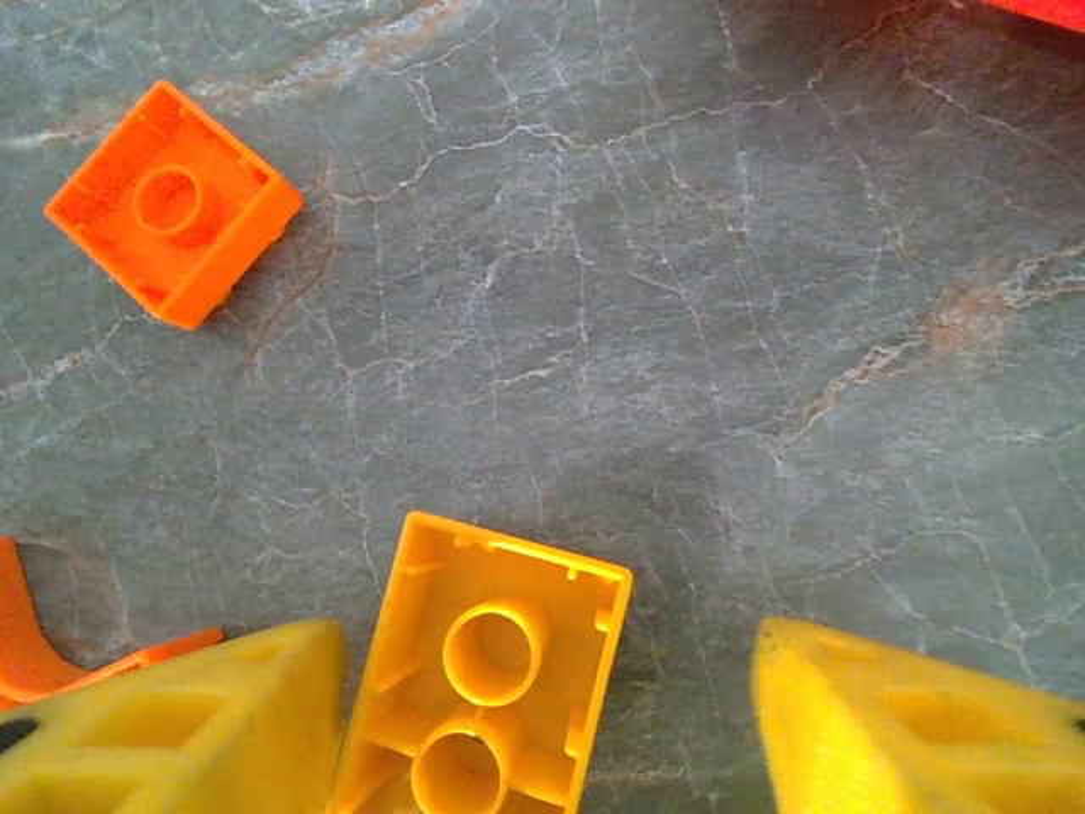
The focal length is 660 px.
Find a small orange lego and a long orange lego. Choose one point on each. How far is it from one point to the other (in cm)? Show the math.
Small orange lego: pixel (175, 207), depth ≈ 11.8 cm
Long orange lego: pixel (36, 674), depth ≈ 10.9 cm
Difference across the image ≈ 8.2 cm
Depth difference = 11.8 - 10.9 = 0.9 cm
Distance = √(difference across the image² + depth difference²) = √(8.2² + 0.9²) = 8.2 cm
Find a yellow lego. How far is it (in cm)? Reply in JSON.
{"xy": [492, 657], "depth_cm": 10.3}
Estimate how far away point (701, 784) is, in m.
0.102
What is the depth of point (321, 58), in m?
0.130
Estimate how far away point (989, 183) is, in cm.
11.1
